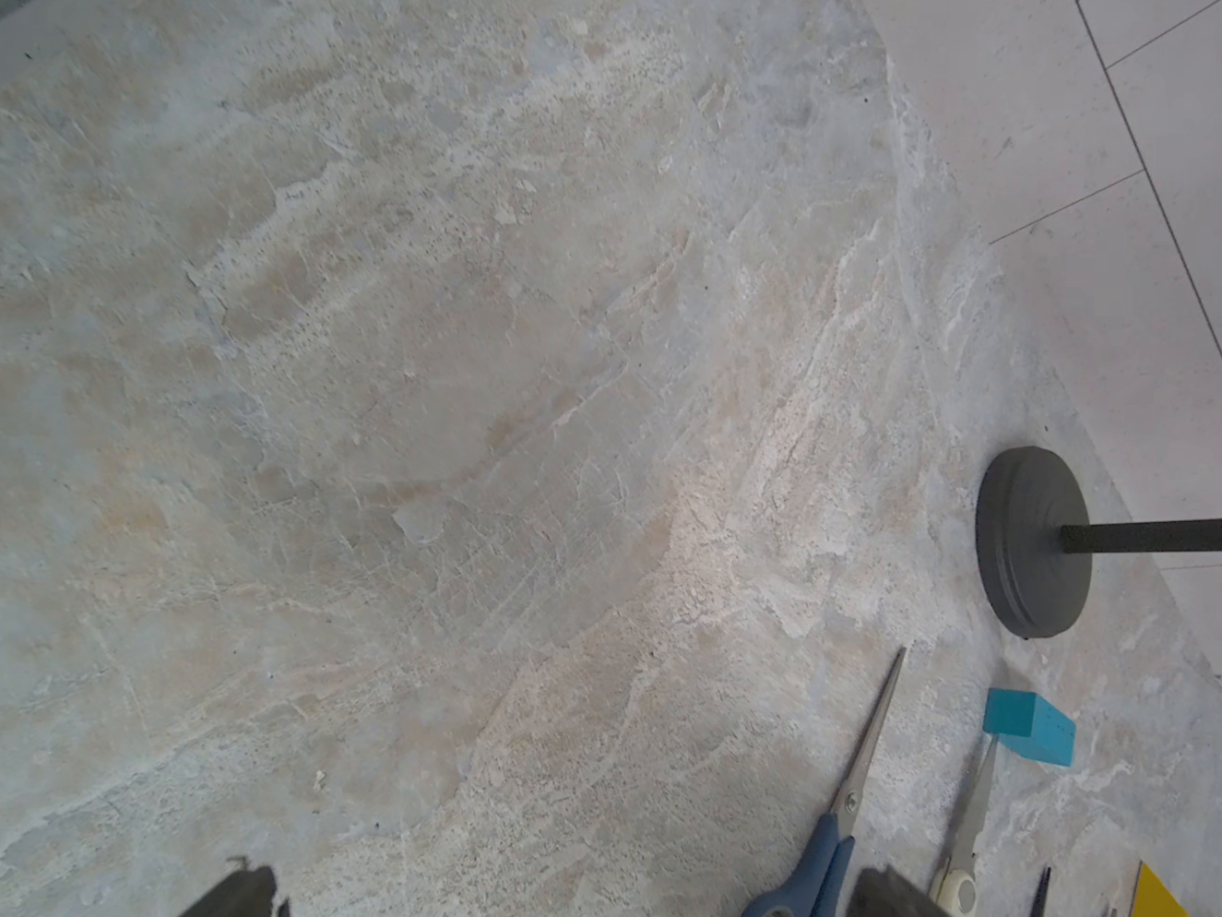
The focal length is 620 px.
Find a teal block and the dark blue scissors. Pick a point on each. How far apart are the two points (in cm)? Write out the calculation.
Teal block: at (1026, 720), depth ≈ 34.0 cm
Dark blue scissors: at (799, 905), depth ≈ 26.3 cm
Offset across the image ≈ 16.3 cm
Depth offset = 34.0 - 26.3 = 7.7 cm
Distance = √(offset across the image² + depth offset²) = √(16.3² + 7.7²) = 18.0 cm
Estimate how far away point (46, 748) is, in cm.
15.1
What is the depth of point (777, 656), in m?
0.278
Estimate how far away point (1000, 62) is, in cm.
34.1
